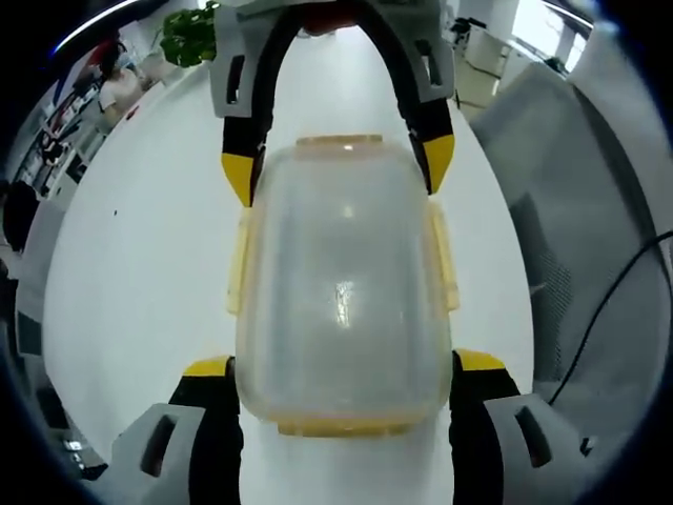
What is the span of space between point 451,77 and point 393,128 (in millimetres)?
184

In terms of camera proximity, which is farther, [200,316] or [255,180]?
[200,316]

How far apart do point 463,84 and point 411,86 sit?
9.672 ft

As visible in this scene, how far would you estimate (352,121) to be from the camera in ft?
0.853

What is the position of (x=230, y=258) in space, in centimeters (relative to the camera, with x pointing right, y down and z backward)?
(-10.5, 0.4, -19.3)

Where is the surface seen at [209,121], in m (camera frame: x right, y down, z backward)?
(-0.233, -0.234, -0.292)

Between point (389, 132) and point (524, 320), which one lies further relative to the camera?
point (389, 132)

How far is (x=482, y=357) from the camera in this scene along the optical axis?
83 millimetres

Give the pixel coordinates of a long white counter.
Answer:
(137, 263)

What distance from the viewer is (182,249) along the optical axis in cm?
19.9

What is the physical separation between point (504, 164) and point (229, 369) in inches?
14.46

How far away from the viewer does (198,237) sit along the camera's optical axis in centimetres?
20.3

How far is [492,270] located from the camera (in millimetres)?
179

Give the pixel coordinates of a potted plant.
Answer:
(189, 37)

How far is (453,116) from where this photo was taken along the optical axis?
0.885 feet

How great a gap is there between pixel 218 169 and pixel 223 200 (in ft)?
0.188

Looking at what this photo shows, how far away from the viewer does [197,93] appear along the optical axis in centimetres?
37.0

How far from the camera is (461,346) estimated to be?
6.15 inches

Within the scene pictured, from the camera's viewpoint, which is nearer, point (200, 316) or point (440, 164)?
point (440, 164)
